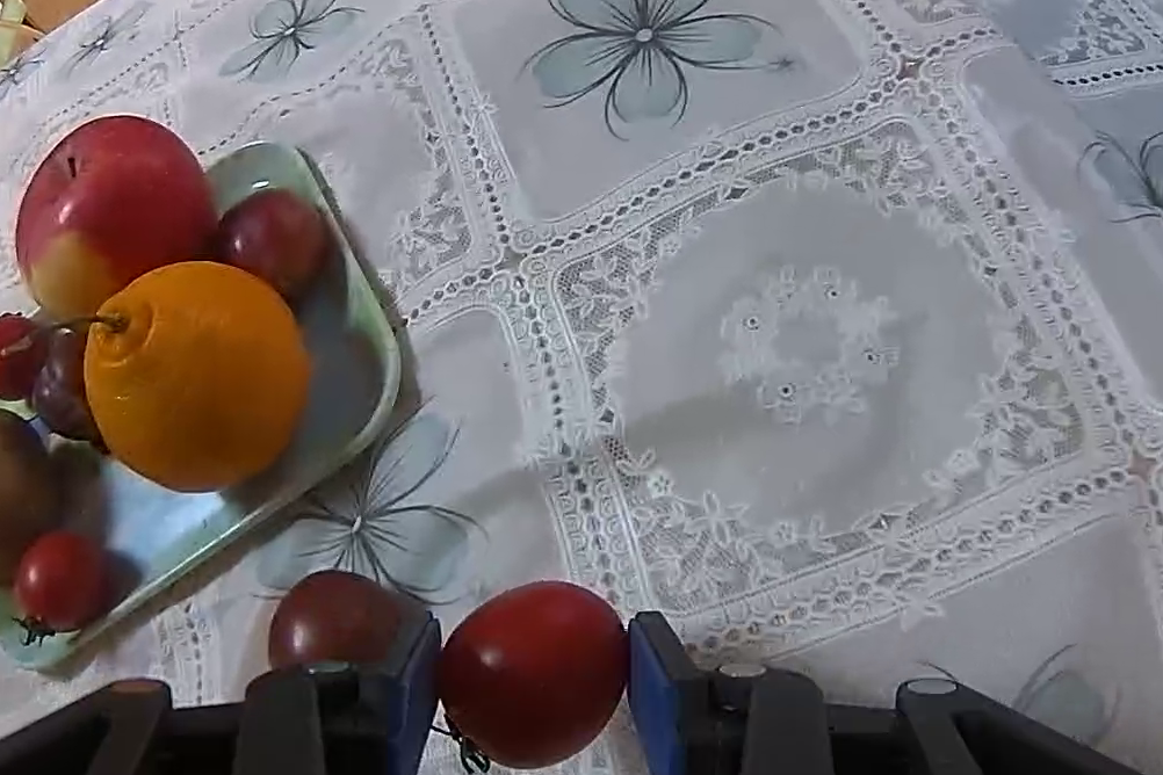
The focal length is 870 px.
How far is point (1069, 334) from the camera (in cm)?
18.4
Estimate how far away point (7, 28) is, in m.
0.939
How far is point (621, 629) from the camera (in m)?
0.139
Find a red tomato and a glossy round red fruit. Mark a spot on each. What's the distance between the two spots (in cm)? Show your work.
Red tomato: at (533, 672), depth ≈ 13.0 cm
Glossy round red fruit: at (275, 237), depth ≈ 26.5 cm
Gap in the image plane ≈ 12.8 cm
Depth gap = 26.5 - 13.0 = 13.5 cm
Straight-line distance = sqrt(gap in the image plane^2 + depth gap^2) = sqrt(12.8^2 + 13.5^2) = 18.6 cm
